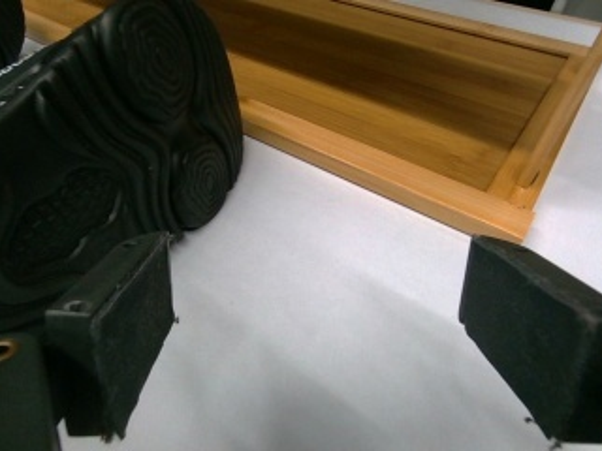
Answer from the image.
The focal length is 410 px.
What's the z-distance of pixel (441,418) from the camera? around 128mm
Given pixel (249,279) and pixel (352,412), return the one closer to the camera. pixel (352,412)
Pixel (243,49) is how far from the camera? around 295mm
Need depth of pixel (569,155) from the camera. around 226mm
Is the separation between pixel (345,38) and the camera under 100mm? no
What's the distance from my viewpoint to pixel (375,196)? around 197mm
